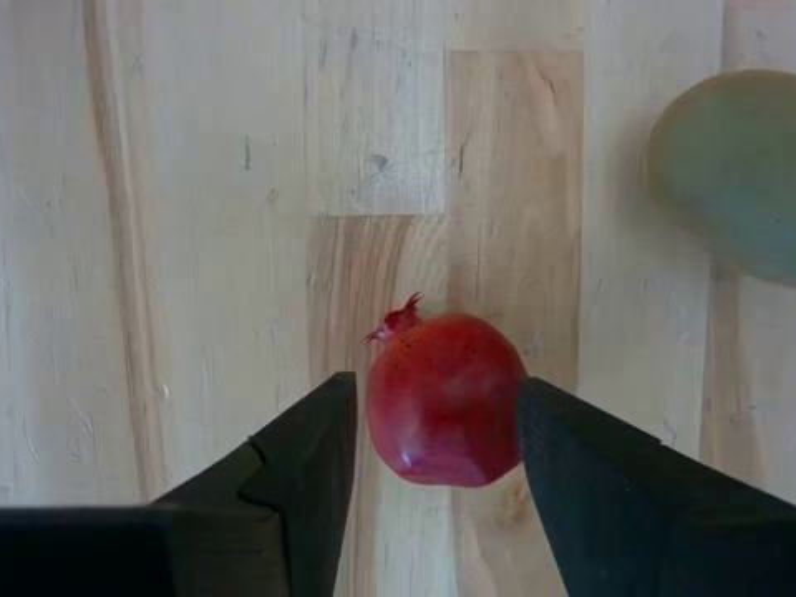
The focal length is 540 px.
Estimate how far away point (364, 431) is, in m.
0.172
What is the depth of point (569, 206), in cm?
16.6
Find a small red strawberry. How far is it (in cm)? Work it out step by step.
Location: (445, 398)
Edge pixels: (438, 484), (448, 313)
Apparent size = sqrt((448 - 438)^2 + (484 - 313)^2) = 171 px
Real size ≈ 4.4 cm
Distance from the camera = focal length * real size / apparent size = 540 * 4.4 / 171 = 13.9 cm
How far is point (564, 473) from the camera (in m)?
0.083
